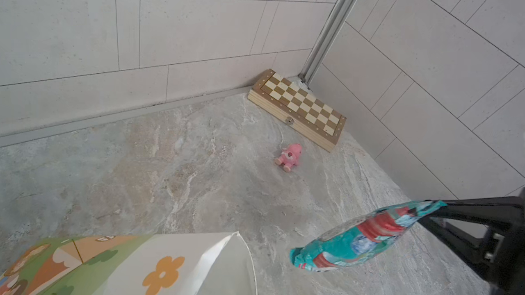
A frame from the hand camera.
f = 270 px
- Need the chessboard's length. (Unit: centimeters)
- 24.2 cm
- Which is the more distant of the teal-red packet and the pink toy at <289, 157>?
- the pink toy
